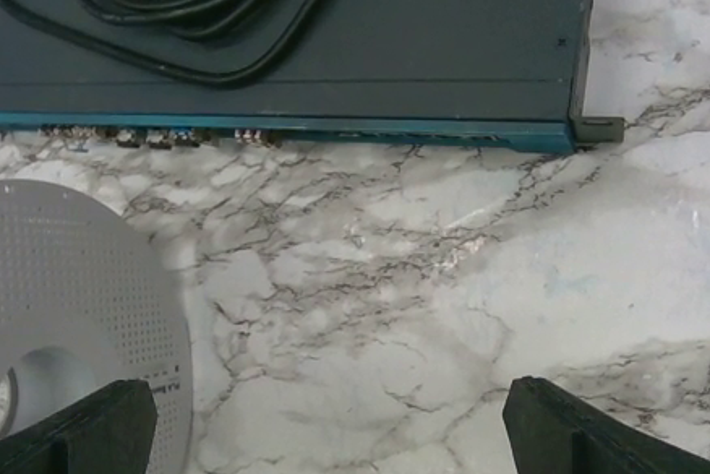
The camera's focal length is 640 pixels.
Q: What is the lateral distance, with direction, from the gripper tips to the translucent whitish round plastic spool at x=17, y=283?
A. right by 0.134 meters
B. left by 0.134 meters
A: B
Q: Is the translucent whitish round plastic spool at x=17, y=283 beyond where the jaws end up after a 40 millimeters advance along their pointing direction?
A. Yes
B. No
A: A
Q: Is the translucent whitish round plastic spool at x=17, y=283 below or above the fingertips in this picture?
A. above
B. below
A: A
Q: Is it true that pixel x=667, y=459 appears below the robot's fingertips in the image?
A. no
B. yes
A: B
